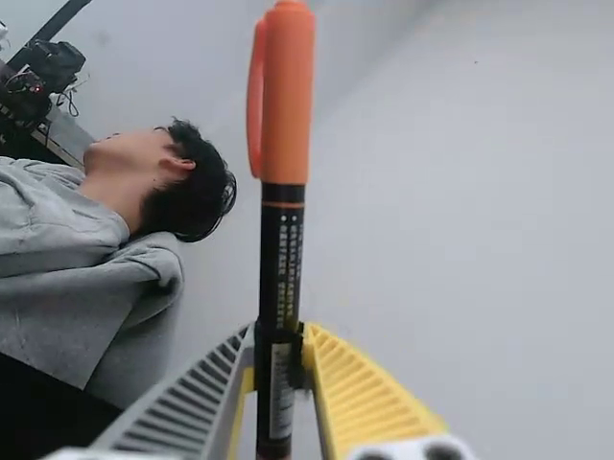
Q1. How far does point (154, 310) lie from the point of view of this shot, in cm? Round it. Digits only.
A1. 56

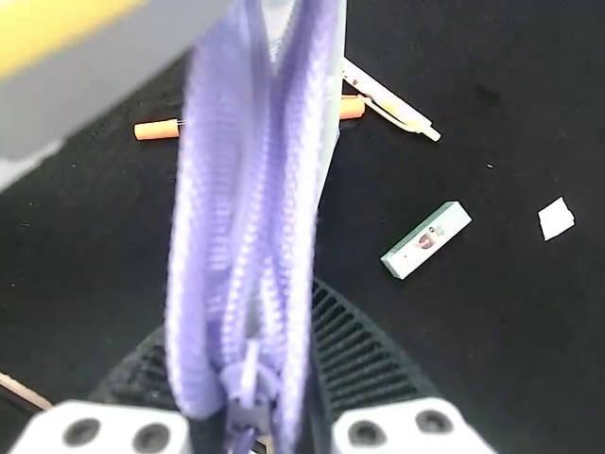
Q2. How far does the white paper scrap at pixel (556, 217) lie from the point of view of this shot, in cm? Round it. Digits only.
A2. 29

